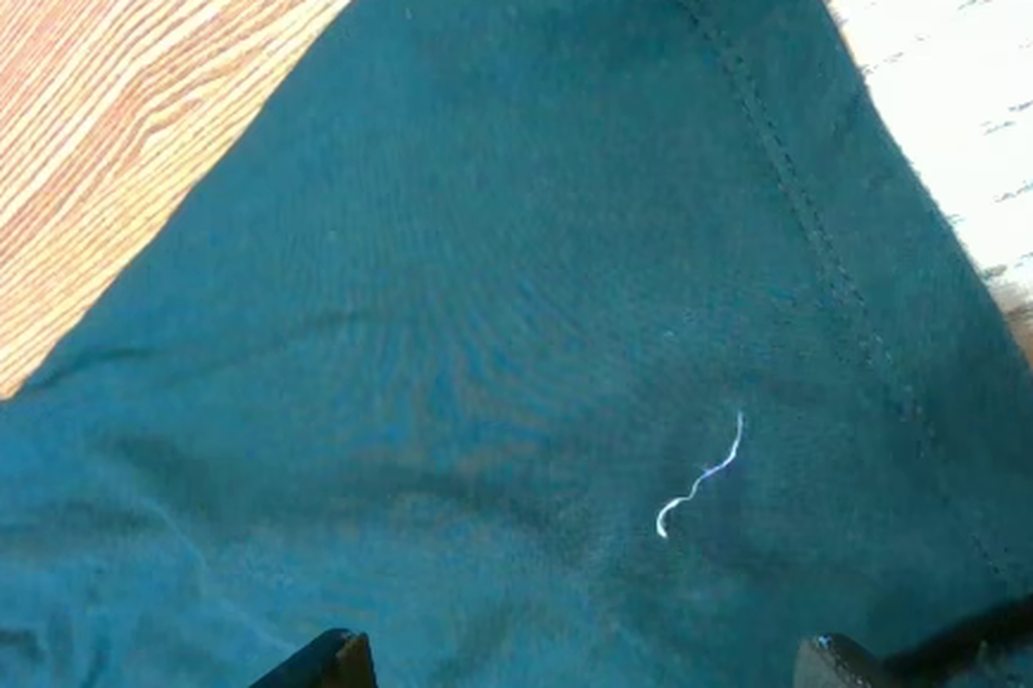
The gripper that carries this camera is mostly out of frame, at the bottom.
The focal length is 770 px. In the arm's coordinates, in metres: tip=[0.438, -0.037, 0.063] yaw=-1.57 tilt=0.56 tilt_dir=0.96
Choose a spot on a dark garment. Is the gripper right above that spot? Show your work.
Dark garment: at (558, 234)
Going straight down, the gripper lands at: (741, 524)
Gap right in the image ≈ -0.044 m
Gap up in the image ≈ 0.060 m
Image right, in the arm's axes = (cos(yaw), sin(yaw)) = (cos(-1.57), sin(-1.57)) = (0.001, -1.000)
Image up, in the arm's axes = (-sin(yaw), cos(yaw)) = (1.000, 0.001)
Move = gap right · image right + gap up · image up = -0.044 · (0.001, -1.000) + 0.060 · (1.000, 0.001) = (0.060, 0.044) m
New position = tip + move = (0.438, -0.037) + (0.060, 0.044) = (0.498, 0.007) m
Length of the move = √(0.060² + 0.044²) = 0.074 m
Lined up (within 0.02 m)? 0.074 ≥ 0.02, so no
